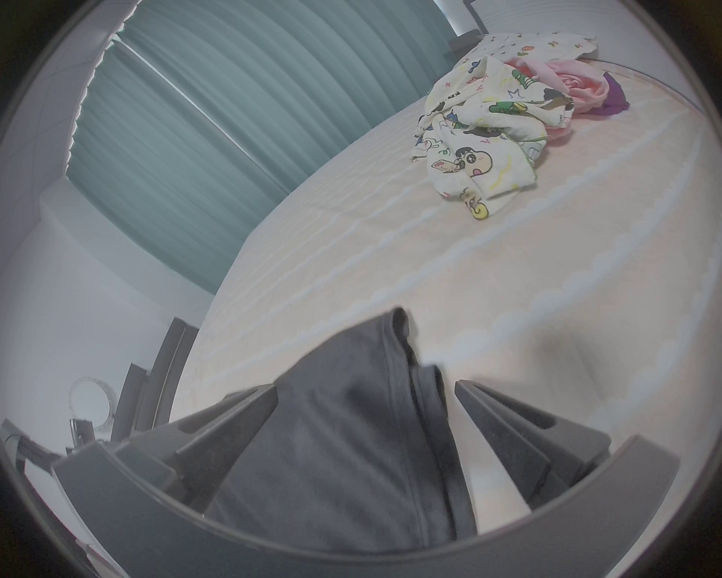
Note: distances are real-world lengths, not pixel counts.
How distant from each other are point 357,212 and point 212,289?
2.433 metres

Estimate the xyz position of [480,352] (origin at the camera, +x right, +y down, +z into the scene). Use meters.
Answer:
(0.076, 0.040, 0.109)

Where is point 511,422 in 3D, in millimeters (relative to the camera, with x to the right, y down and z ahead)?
(55, 48, 51)

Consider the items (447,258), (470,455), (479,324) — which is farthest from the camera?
(447,258)

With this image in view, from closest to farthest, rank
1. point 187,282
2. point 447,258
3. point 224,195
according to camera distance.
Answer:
point 447,258 → point 224,195 → point 187,282

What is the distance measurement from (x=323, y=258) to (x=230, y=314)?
37.2 cm

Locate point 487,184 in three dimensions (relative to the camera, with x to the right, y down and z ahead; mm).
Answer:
(122, -101, 154)

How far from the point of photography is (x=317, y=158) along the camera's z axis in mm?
1233

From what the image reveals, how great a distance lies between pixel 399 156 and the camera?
1.203ft

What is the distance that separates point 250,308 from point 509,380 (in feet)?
1.464

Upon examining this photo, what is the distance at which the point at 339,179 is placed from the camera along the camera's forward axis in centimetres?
53.7

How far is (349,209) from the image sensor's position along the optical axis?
13.76 inches

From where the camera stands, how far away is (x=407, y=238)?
0.210 metres

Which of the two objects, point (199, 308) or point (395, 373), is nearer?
point (395, 373)

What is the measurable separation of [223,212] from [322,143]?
100.2 cm

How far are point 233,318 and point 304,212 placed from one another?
0.359 metres

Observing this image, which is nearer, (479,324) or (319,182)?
(479,324)

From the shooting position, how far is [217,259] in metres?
1.715

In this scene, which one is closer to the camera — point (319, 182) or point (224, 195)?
point (319, 182)

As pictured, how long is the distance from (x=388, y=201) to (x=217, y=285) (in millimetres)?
2396

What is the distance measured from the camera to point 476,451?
7.9 centimetres

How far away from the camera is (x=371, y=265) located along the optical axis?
221 mm

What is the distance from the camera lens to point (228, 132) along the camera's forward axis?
969mm
